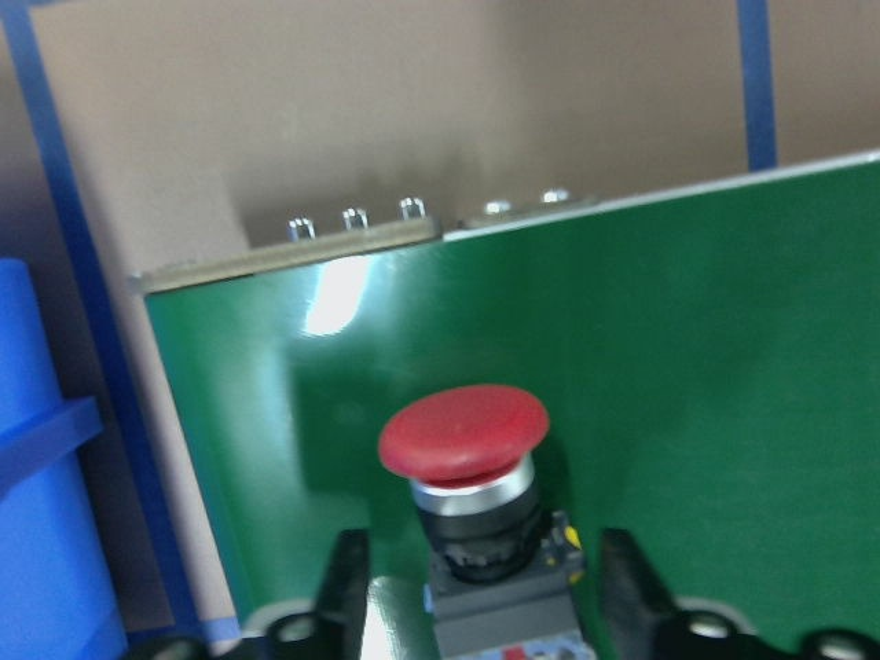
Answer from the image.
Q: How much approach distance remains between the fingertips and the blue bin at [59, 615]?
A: Roughly 0.043 m
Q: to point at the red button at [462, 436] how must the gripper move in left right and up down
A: Left: 0.008 m, up: 0.034 m
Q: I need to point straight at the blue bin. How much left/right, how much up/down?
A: Left: 0.138 m, down: 0.040 m
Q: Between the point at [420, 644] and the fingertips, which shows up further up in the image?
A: The fingertips
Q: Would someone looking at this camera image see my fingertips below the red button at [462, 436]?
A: Yes
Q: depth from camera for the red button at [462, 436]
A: Roughly 0.151 m
